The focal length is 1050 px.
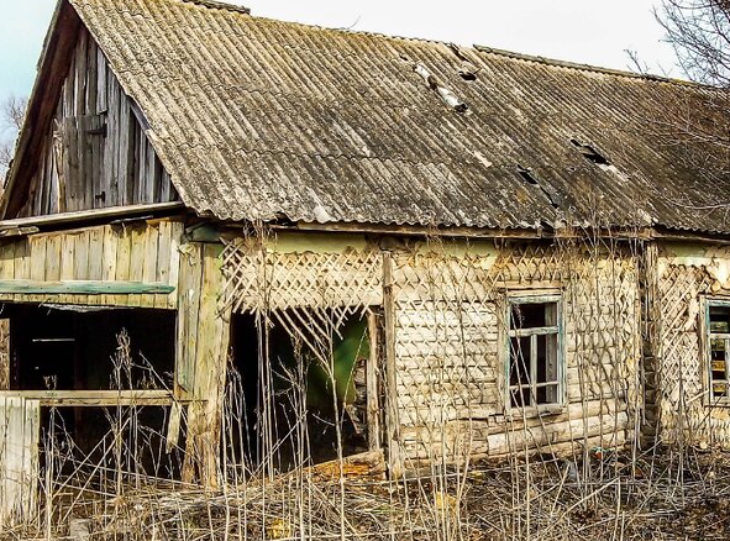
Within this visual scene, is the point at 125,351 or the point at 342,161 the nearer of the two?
the point at 125,351

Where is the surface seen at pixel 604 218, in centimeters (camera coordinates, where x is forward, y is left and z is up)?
(1241, -286, 63)

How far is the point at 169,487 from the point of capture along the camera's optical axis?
9198mm

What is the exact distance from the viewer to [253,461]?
1111 centimetres

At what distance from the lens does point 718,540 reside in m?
7.98

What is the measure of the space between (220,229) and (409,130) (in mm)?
4099

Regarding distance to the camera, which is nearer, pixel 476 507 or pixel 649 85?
pixel 476 507

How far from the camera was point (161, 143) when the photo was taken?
34.3 feet

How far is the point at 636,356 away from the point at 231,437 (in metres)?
5.59

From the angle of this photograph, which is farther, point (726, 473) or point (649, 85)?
point (649, 85)

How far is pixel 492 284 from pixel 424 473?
7.71ft

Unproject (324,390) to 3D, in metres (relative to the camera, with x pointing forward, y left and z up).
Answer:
(13.00, 0.50, -1.49)

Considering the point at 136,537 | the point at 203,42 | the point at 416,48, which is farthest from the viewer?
the point at 416,48

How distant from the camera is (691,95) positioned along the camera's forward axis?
58.8ft

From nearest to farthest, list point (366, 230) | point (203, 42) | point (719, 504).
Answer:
point (719, 504)
point (366, 230)
point (203, 42)

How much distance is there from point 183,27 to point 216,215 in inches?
200

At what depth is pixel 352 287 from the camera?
35.5 feet

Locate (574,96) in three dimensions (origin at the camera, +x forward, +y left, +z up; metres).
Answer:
(16.91, -3.41, 2.82)

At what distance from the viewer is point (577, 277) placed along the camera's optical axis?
41.1 feet

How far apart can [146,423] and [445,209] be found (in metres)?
4.40

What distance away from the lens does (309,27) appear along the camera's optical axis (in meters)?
15.6

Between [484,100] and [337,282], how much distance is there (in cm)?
557

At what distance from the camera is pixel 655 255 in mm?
12965
